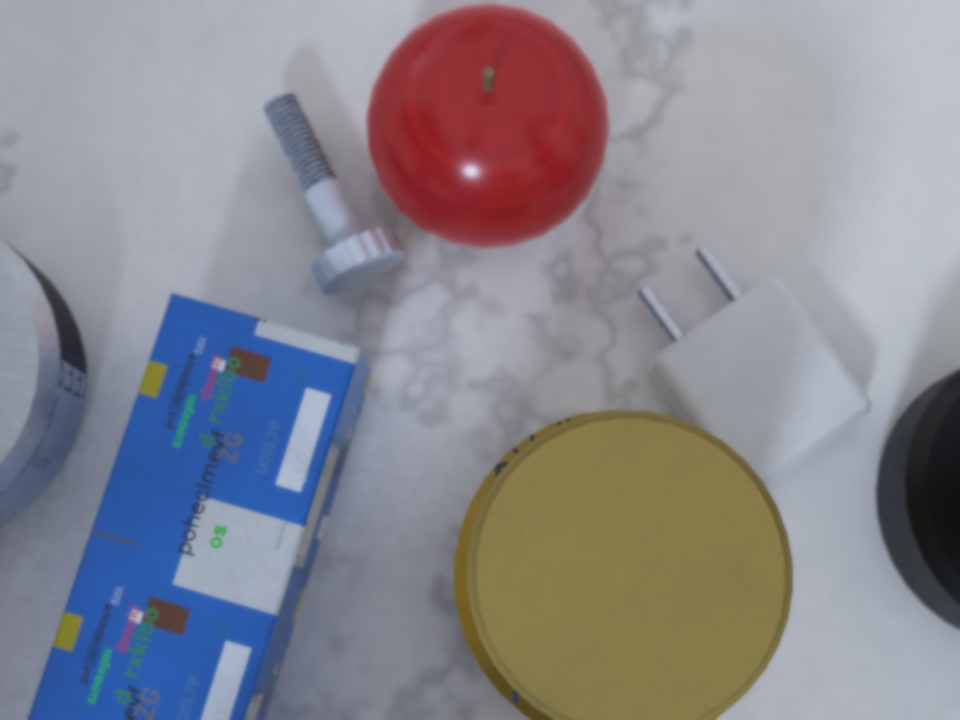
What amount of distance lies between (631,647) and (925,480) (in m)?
0.118

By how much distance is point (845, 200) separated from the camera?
0.406m

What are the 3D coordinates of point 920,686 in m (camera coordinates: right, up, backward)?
(0.113, -0.084, -0.383)

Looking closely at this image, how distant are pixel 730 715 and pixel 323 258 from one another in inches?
6.16

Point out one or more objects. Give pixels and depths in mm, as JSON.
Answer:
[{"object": "jar", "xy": [623, 571], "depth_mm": 276}]

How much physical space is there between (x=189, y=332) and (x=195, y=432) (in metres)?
0.024

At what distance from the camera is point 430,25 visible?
366 millimetres

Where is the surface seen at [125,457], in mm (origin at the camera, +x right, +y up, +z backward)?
(-84, -23, -354)

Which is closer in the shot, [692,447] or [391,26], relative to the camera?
[692,447]

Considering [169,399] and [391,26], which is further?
[391,26]

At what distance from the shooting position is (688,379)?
381mm

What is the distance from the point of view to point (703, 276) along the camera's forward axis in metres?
0.402

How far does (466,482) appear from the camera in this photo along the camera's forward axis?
393 millimetres

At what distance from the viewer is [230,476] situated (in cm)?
35.3

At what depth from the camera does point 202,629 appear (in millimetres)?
347

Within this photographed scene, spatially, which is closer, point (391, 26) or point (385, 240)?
point (385, 240)

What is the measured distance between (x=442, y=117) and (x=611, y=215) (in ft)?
0.234

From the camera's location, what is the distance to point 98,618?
34.7 centimetres
